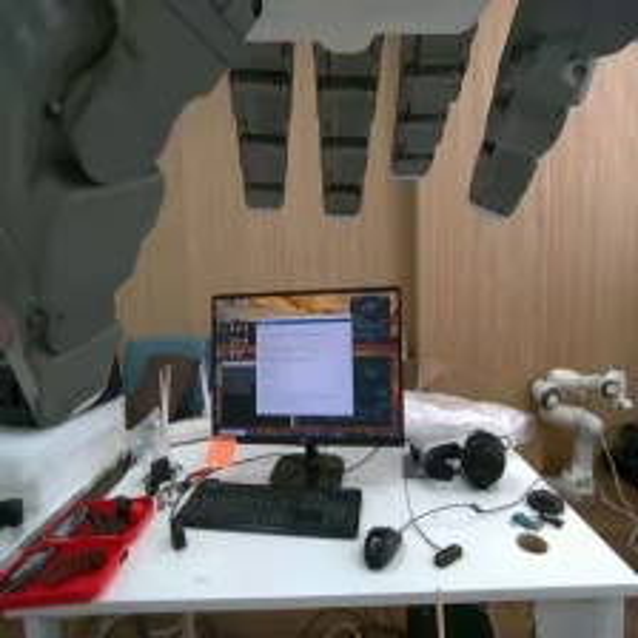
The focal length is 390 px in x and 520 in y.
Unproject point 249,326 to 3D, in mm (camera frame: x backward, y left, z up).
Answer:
(-1099, 208, -18)

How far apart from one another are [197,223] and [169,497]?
1896 millimetres

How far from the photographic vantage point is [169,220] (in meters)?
2.66

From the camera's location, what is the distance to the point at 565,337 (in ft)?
8.39

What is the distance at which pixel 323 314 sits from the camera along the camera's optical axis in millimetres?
1067

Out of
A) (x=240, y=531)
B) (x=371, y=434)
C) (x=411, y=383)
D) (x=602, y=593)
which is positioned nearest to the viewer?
(x=602, y=593)

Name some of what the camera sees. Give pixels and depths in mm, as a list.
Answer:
- white desk [425,573]: 741 mm
- monitor [306,371]: 1067 mm
- keyboard [272,511]: 919 mm
- mouse [383,548]: 767 mm

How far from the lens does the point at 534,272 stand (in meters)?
2.46

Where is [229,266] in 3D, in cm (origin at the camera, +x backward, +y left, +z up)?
(-265.8, 63.8, 26.2)

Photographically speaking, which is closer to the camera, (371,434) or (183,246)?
(371,434)

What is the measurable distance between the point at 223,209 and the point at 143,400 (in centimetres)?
106.0

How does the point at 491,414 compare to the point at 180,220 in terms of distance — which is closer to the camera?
the point at 491,414

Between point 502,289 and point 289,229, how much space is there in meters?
1.41

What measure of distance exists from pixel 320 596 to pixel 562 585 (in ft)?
1.44

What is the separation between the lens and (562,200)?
8.231ft

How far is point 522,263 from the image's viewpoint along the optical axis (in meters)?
2.46

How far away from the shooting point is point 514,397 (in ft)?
8.19

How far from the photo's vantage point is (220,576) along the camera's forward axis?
75.8 centimetres
